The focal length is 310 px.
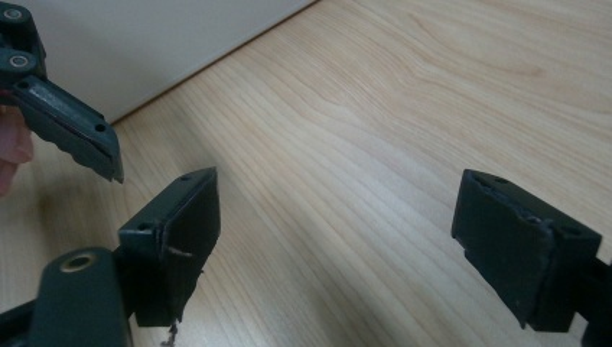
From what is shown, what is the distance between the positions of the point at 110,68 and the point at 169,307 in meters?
0.19

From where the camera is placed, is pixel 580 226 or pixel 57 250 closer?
pixel 580 226

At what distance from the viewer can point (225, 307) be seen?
139mm

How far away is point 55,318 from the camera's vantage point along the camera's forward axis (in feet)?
0.16

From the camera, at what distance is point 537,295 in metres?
0.07

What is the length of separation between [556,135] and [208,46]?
222 mm

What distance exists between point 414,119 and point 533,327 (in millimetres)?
126

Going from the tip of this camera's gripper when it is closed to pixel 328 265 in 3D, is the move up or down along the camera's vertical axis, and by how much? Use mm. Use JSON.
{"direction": "down", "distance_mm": 35}

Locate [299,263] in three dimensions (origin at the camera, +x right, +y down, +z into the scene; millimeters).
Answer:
(-3, 41, 143)

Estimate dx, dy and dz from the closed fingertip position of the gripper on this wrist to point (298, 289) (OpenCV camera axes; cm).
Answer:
(-1.2, 4.4, 2.5)

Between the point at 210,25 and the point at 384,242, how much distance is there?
18.7cm

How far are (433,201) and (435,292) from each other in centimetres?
4.2

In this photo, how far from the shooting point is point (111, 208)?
18.1 cm

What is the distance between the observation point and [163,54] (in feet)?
0.70

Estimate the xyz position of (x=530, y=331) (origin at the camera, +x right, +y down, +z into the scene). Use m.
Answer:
(0.081, 0.057, 0.112)

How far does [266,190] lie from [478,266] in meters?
0.11

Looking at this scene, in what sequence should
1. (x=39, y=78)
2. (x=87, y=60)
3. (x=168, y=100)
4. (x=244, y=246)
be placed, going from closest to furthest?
(x=39, y=78), (x=244, y=246), (x=87, y=60), (x=168, y=100)

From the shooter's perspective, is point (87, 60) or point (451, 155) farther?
point (87, 60)

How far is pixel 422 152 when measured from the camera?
0.16 meters

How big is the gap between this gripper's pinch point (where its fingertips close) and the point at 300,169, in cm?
6.1

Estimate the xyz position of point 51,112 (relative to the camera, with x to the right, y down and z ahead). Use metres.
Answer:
(-0.092, -0.022, 0.112)

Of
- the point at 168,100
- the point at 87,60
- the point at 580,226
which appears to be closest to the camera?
the point at 580,226

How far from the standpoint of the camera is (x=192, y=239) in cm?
7.9

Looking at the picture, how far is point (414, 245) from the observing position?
0.453ft

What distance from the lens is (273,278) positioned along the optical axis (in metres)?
0.14

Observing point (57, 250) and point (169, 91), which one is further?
point (169, 91)

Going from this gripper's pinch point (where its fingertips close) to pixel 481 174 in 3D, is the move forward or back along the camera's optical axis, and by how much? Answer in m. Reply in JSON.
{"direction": "back", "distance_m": 0.025}
